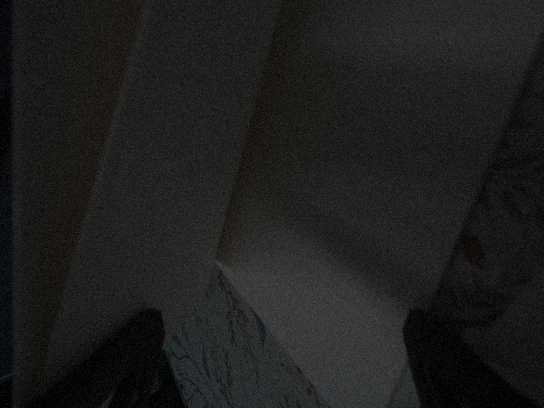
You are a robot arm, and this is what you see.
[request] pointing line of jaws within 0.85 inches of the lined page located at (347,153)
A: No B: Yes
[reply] A
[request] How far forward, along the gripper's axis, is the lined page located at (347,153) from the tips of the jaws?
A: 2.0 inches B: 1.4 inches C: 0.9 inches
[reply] A
